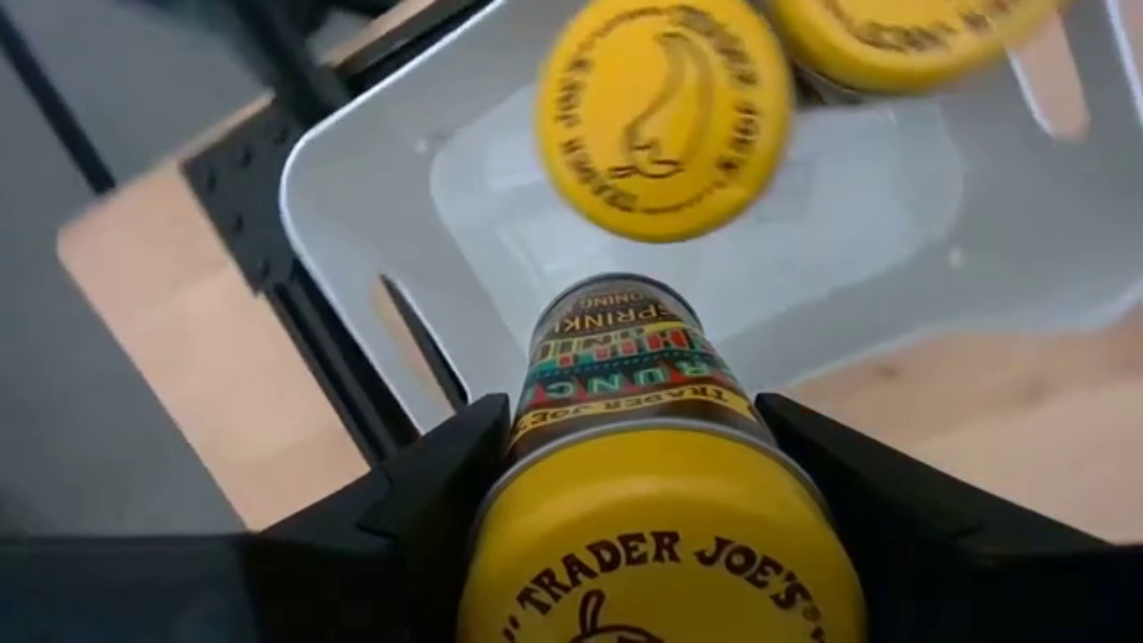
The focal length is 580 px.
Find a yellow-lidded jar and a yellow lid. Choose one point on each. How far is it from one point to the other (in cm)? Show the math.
Yellow-lidded jar: at (879, 45), depth ≈ 9.8 cm
Yellow lid: at (665, 99), depth ≈ 10.5 cm
Offset in the image plane ≈ 3.6 cm
Depth offset = 10.5 - 9.8 = 0.7 cm
Total distance = √(offset in the image plane² + depth offset²) = √(3.6² + 0.7²) = 3.7 cm
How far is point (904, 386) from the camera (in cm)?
22.9
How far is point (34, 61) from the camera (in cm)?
117.4
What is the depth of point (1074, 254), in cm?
20.3
